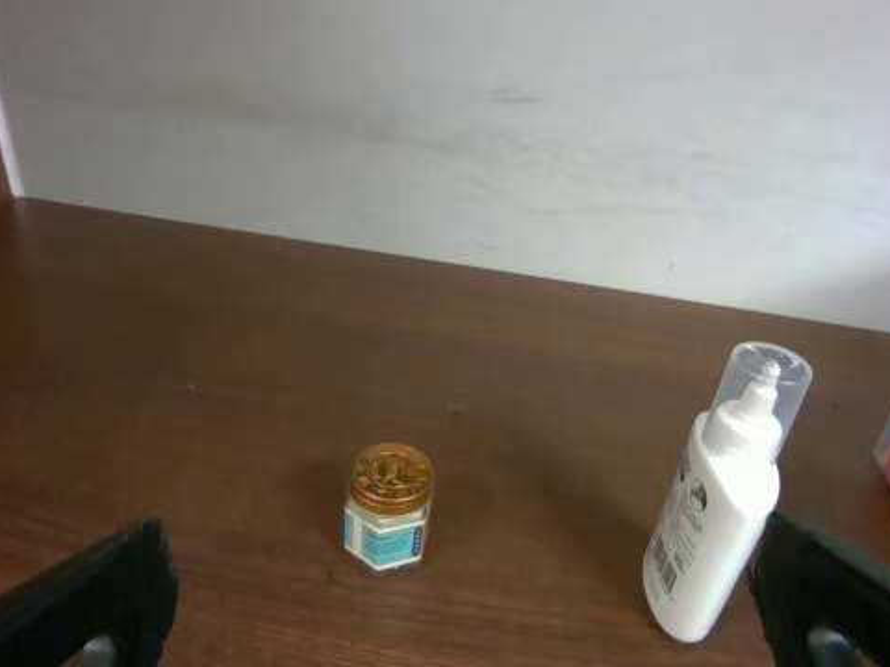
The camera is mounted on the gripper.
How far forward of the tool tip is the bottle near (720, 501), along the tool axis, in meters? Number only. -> 0.110
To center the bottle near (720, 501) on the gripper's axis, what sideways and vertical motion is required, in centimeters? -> right 9.7, down 8.8
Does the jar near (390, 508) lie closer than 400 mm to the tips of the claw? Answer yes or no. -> yes
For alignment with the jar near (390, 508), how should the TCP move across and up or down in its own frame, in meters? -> left 0.035, down 0.116
